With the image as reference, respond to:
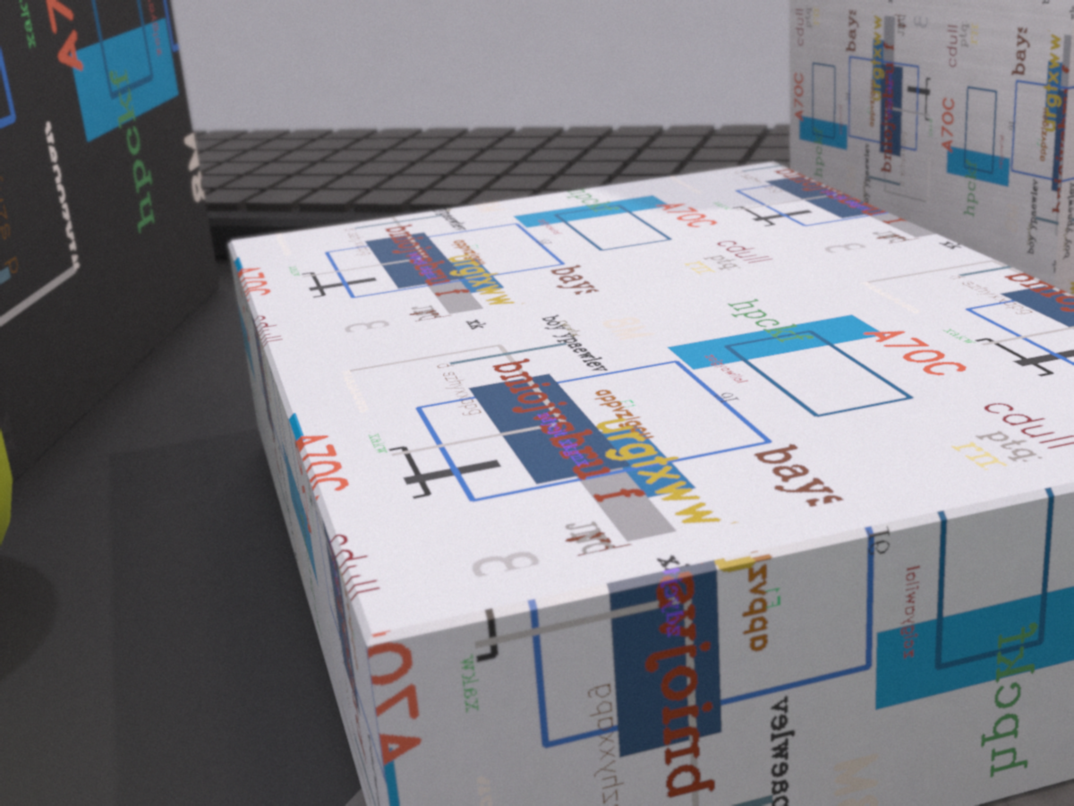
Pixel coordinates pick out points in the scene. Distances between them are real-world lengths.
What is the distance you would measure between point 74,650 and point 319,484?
0.080m

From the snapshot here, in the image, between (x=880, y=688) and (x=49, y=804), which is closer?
(x=880, y=688)

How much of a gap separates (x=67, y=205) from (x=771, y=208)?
162 mm

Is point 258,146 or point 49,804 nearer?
point 49,804

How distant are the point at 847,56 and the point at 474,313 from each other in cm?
15.1

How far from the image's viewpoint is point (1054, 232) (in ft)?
0.973

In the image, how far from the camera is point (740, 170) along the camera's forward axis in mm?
316

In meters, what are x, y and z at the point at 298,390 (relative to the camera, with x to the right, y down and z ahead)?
(-0.036, -0.002, 0.209)

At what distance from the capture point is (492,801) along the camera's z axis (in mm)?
154

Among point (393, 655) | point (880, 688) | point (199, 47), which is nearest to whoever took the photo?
point (393, 655)

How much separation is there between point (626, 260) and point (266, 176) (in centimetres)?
25.2

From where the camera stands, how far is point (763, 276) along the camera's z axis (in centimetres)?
24.3

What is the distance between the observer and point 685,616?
0.153 metres

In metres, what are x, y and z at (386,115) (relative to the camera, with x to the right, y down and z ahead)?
(-0.088, -0.169, 0.818)

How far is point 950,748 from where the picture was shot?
17.1cm

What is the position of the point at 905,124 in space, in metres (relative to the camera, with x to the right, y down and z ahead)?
(0.086, -0.065, 0.328)

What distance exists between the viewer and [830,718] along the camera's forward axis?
16.4 centimetres

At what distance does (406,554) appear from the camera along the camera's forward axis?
0.159 metres

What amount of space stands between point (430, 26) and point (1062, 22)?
21.71 inches

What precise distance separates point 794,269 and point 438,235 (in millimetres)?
76

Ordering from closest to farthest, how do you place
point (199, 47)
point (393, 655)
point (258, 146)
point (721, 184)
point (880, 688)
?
point (393, 655) < point (880, 688) < point (721, 184) < point (258, 146) < point (199, 47)

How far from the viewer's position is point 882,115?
0.334 metres
